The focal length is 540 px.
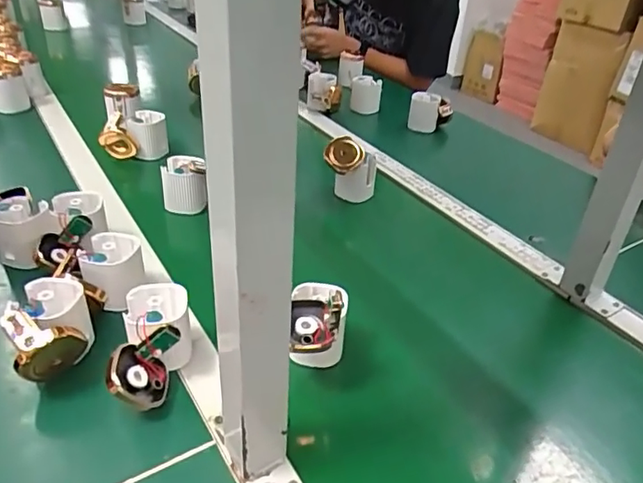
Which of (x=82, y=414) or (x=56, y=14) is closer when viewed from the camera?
(x=82, y=414)

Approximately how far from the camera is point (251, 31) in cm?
24.2

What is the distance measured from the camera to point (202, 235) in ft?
2.709

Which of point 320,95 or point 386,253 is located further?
point 320,95

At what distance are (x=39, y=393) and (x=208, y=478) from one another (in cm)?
17.5

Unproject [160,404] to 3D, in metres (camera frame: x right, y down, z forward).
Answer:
(-0.136, 0.137, 0.461)

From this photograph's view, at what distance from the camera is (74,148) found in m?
0.967

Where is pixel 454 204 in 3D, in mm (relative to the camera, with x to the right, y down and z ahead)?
(210, -59, 836)

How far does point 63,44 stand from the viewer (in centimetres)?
171.7

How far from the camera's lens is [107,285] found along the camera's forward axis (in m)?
0.555

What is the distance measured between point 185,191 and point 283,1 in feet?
1.892

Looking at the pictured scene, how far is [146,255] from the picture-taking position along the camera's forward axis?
62.9 centimetres

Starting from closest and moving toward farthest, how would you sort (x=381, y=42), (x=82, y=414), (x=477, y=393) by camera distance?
(x=82, y=414) < (x=477, y=393) < (x=381, y=42)

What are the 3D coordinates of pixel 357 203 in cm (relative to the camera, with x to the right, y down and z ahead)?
(5.7, -5.9, 83.7)

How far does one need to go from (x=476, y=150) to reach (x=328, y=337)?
76.9 centimetres

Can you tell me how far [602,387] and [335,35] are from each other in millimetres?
1242

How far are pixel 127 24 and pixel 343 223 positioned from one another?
1.521m

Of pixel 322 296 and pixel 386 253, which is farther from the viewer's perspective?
pixel 386 253

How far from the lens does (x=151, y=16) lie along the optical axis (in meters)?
2.148

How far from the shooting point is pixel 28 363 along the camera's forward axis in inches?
18.07

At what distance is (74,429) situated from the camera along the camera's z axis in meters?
0.468

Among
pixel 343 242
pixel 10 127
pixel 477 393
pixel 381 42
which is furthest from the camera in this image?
pixel 381 42

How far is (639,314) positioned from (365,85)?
2.402ft
